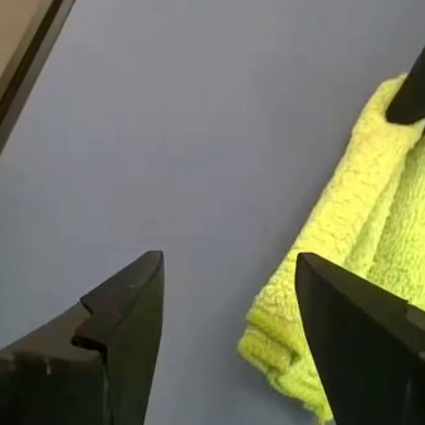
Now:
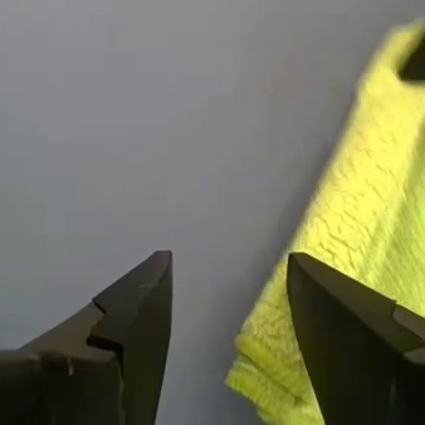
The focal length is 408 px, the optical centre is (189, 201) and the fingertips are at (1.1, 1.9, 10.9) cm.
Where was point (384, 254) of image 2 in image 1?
[371, 256]
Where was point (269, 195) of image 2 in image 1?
[278, 204]
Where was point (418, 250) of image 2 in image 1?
[399, 255]
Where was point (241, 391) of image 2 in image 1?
[249, 357]
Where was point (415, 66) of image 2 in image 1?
[394, 108]
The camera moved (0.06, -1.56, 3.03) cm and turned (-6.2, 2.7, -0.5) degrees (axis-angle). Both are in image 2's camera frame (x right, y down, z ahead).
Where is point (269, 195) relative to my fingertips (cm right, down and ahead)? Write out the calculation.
Same point in image 1: (278, 204)
Lens distortion: small
Corrected for the turn = (278, 204) rotated by (6.2, -2.7, 0.5) degrees = (259, 161)
Shift in y = 161 − 195 = -34 px
Pixels from centre = 161 − 201 = -40 px
Depth = (focal length × move down − pixels from centre × move ahead) / shift = (408 × (-1.56) − (-40) × 3.03) / (-34) = (-636.48 − (-121.2)) / (-34) = -515.28 / (-34) = 15.2 cm
Right of the camera = (x − centre x) × depth / focal length = (269 − 189) × 15.2 / 408 = 3.0 cm
Down from the camera = (y − centre y) × depth / focal length = (195 − 201) × 15.2 / 408 = -0.2 cm
Offset = (right, down, depth) − fingertips = (3.0, -0.2, 15.2) − (1.1, 1.9, 10.9) = (1.9, -2.1, 4.3) cm
Would the fingertips close on that exact spot? no
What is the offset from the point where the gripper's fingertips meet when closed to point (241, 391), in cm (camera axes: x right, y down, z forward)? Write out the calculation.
Same point in image 1: (249, 357)
Lens distortion: small
Corrected for the turn = (249, 357) rotated by (6.2, -2.7, 0.5) degrees = (227, 308)
Shift in y = 308 − 391 = -83 px
Pixels from centre = 308 − 201 = 107 px
Depth = (focal length × move down − pixels from centre × move ahead) / shift = (408 × (-1.56) − 107 × 3.03) / (-83) = (-636.48 − 324.21) / (-83) = -960.69 / (-83) = 11.6 cm
Right of the camera = (x − centre x) × depth / focal length = (241 − 189) × 11.6 / 408 = 1.5 cm
Down from the camera = (y − centre y) × depth / focal length = (391 − 201) × 11.6 / 408 = 5.4 cm
Offset = (right, down, depth) − fingertips = (1.5, 5.4, 11.6) − (1.1, 1.9, 10.9) = (0.4, 3.5, 0.7) cm
Would the fingertips close on that exact spot? no
